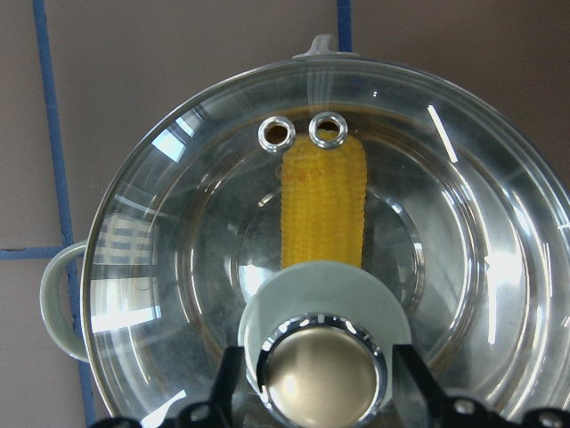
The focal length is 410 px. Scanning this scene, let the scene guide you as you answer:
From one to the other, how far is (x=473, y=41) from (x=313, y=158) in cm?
16.9

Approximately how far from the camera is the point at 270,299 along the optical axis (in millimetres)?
164

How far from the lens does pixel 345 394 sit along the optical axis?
0.14m

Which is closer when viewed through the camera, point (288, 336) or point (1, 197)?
point (288, 336)

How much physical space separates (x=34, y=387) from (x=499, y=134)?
42.5cm

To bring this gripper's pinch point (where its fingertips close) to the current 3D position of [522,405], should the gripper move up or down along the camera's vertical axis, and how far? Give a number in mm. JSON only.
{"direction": "down", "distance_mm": 40}

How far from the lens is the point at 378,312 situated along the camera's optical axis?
0.514 ft

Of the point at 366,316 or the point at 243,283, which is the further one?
the point at 243,283

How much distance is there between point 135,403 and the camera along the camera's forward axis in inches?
8.46

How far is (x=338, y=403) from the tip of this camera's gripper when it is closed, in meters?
0.02

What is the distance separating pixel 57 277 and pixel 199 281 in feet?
0.27

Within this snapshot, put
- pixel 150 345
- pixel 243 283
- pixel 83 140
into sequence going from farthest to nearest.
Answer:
pixel 83 140 > pixel 243 283 > pixel 150 345

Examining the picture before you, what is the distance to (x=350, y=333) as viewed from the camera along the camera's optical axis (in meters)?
0.14

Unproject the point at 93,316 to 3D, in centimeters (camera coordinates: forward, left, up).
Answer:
(21.0, 10.1, -5.4)

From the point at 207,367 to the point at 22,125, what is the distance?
25.6 centimetres

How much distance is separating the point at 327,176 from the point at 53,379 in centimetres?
32.2

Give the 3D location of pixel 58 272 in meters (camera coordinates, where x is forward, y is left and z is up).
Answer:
(0.227, 0.128, -0.034)

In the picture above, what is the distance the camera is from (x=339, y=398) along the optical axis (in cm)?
13.9

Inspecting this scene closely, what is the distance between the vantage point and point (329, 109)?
21.3 cm

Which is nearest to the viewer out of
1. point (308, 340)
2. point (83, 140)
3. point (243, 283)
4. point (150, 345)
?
point (308, 340)

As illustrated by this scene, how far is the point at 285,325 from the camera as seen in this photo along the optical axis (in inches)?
5.61

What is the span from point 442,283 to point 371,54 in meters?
0.17

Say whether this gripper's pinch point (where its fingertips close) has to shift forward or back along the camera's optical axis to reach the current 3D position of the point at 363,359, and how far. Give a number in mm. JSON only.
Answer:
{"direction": "back", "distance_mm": 22}

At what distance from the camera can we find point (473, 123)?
196 mm

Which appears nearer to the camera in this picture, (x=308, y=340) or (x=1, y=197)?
(x=308, y=340)

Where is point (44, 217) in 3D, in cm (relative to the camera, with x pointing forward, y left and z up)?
(35.1, 21.0, -0.5)

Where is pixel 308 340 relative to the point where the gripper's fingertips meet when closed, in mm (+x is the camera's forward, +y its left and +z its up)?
(-21, 5, 17)
